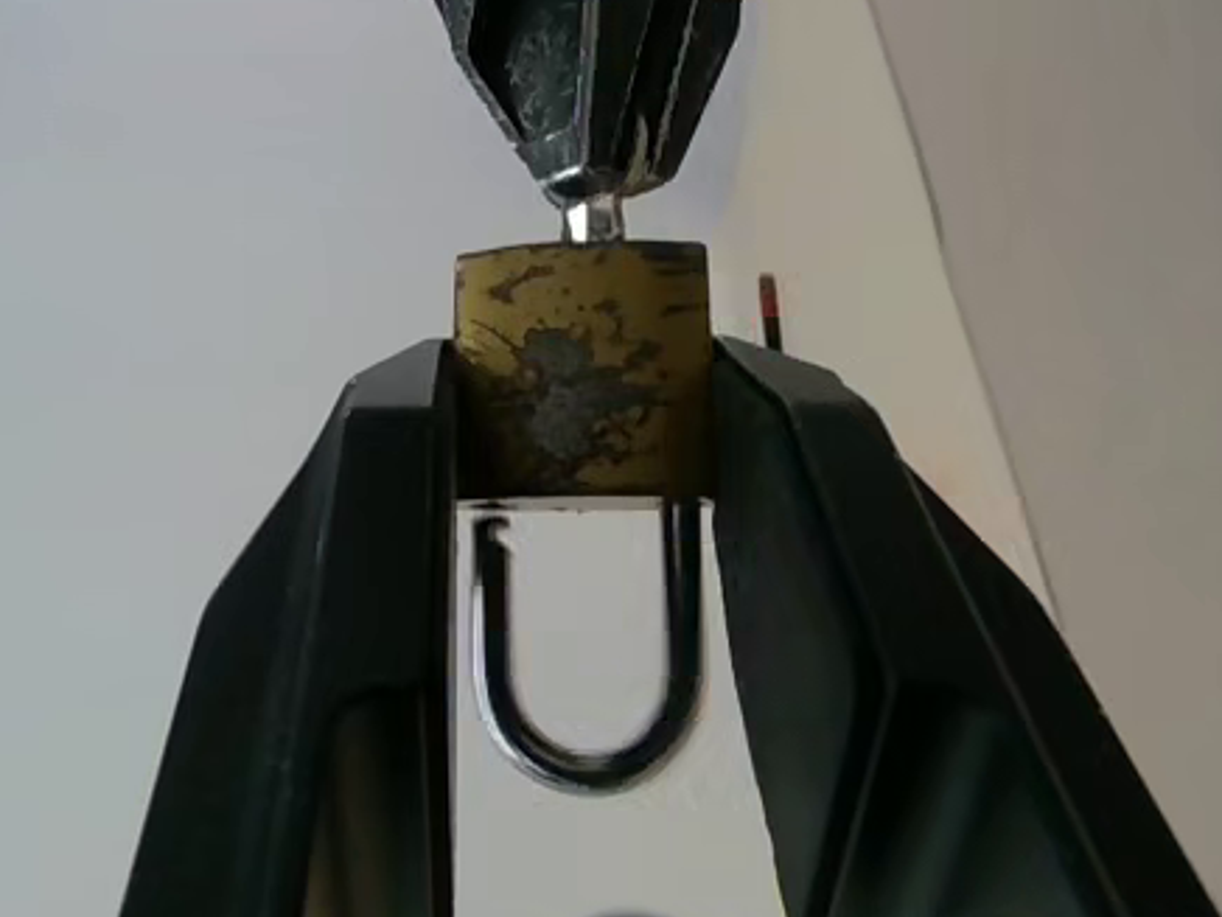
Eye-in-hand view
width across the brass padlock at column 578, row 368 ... 0.02 m
